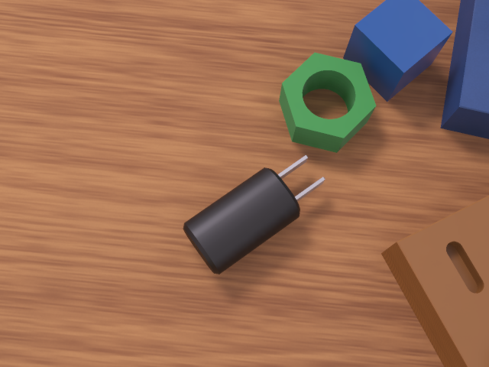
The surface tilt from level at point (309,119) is 0 degrees.
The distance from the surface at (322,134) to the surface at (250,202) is 5 cm.
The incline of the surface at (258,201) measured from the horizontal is 0 degrees.
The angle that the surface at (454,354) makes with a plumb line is 0 degrees.
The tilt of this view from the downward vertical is 16 degrees.
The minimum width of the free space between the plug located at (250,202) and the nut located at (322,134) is 1 cm.
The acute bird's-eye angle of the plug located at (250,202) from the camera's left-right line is 36 degrees.
